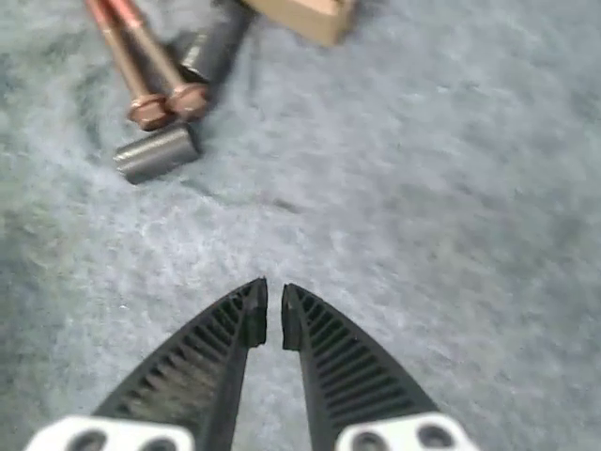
lens-to-pixel (519, 116) distance: 19.8 centimetres
pixel (204, 113) depth value: 20.3 centimetres
pixel (69, 29) camera depth: 20.5 centimetres
z offset pixel (339, 111) from pixel (199, 399): 11.7 centimetres
3D dist pixel (379, 298) to pixel (69, 29): 19.9 centimetres
distance camera to pixel (222, 71): 20.2 centimetres
